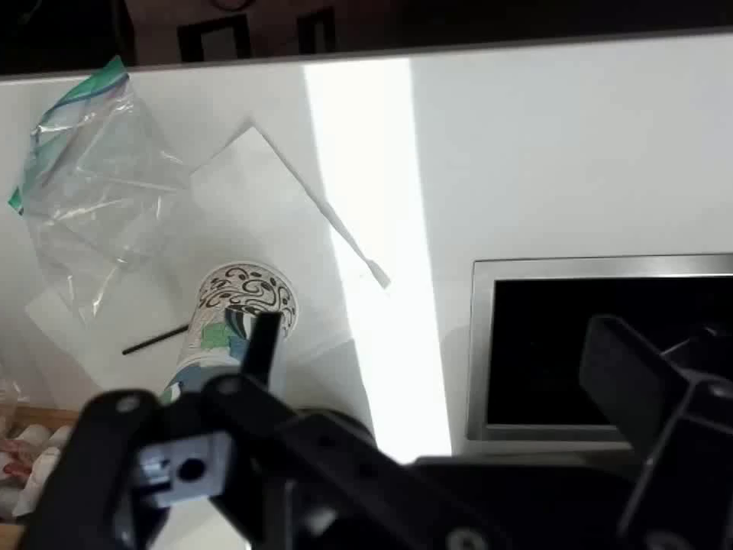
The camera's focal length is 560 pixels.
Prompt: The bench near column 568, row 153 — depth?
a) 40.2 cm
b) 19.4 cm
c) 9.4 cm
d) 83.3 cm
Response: a)

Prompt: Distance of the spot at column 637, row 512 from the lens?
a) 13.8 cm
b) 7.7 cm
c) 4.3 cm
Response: b)

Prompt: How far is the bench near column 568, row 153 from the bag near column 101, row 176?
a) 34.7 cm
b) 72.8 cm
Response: a)

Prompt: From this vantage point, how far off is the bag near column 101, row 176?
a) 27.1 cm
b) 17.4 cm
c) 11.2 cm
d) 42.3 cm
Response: d)

